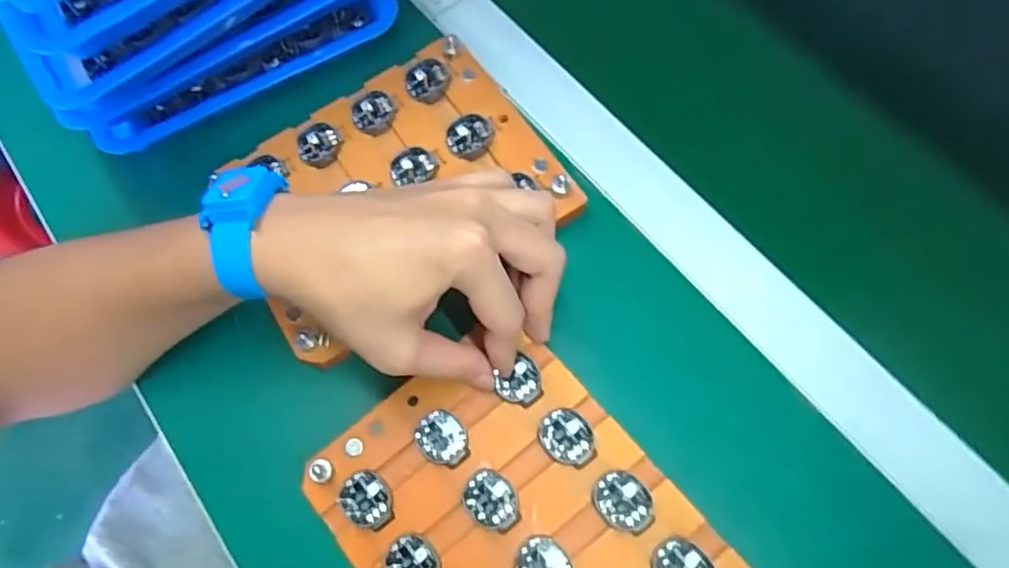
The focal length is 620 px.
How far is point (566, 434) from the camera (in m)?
0.311
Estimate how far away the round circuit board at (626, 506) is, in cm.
29.9
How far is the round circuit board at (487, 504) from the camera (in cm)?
30.8
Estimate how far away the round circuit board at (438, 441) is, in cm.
32.1
